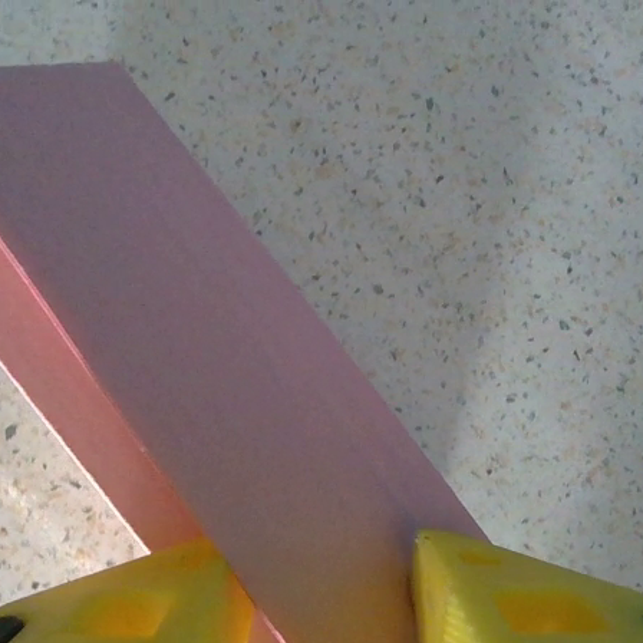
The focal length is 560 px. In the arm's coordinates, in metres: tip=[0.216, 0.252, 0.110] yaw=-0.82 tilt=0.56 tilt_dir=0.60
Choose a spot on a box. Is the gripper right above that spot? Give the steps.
Box: at (190, 330)
Where the gripper would land: (327, 558)
Offset right in the image ≈ -0.021 m
Offset up in the image ≈ 0.037 m
Image right, in the arm's axes = (cos(yaw), sin(yaw)) = (cos(-0.82), sin(-0.82)) = (0.682, -0.731)
Image up, in the arm's axes = (-sin(yaw), cos(yaw)) = (0.731, 0.682)
Move = offset right · image right + offset up · image up = -0.021 · (0.682, -0.731) + 0.037 · (0.731, 0.682) = (0.013, 0.041) m
Goal = tip + move = (0.216, 0.252) + (0.013, 0.041) = (0.229, 0.293) m
Distance to move = √(0.013² + 0.041²) = 0.043 m
Lined up (within 0.02 m)? 0.043 ≥ 0.02, so no
